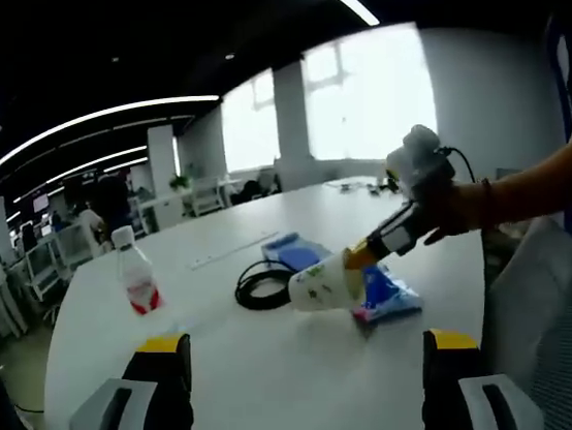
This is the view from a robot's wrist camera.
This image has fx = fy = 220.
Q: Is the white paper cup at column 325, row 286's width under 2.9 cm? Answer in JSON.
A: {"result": false}
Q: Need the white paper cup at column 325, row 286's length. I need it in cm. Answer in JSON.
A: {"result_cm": 9.7}
